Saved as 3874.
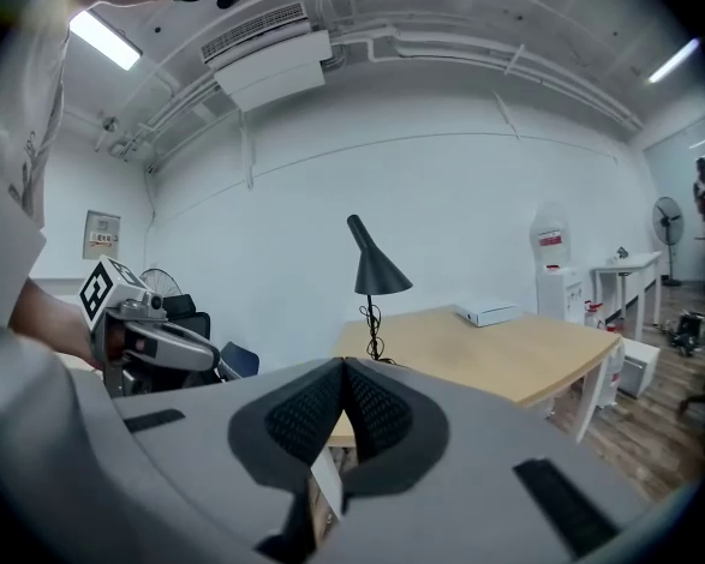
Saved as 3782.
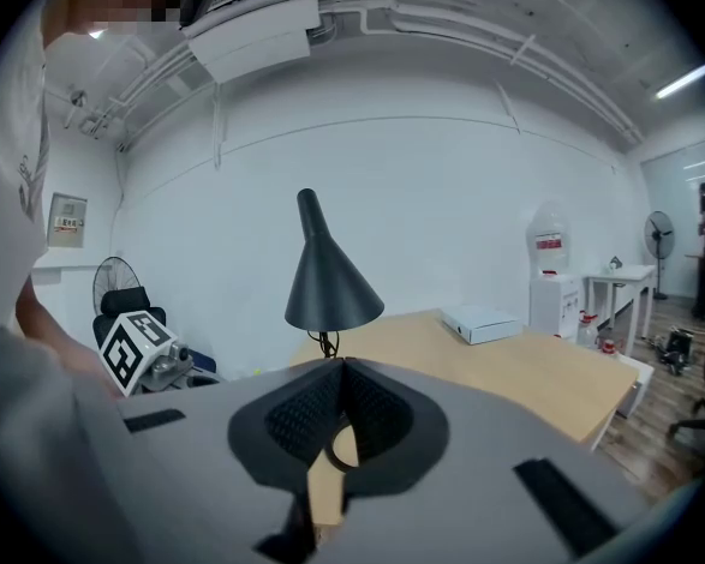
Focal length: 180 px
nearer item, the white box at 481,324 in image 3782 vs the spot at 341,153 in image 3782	the white box at 481,324 in image 3782
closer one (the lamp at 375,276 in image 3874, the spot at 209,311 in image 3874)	the lamp at 375,276 in image 3874
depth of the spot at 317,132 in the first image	131cm
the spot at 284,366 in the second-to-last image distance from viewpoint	144cm
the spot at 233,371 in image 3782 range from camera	124cm
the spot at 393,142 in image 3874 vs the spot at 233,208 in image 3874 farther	the spot at 233,208 in image 3874
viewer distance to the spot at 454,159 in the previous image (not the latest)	119cm
